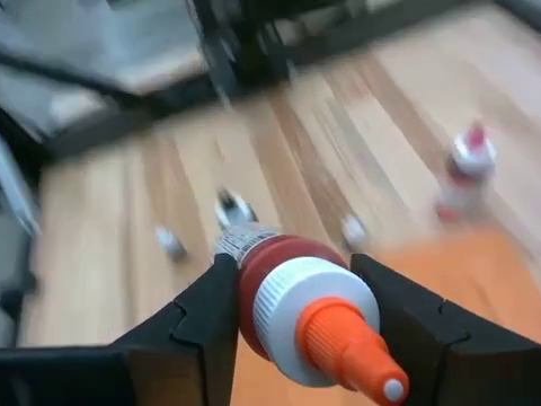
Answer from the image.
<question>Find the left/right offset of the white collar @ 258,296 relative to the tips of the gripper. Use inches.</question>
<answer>left 0.4</answer>
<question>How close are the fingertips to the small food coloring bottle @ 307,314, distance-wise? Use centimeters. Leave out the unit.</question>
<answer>3.2</answer>
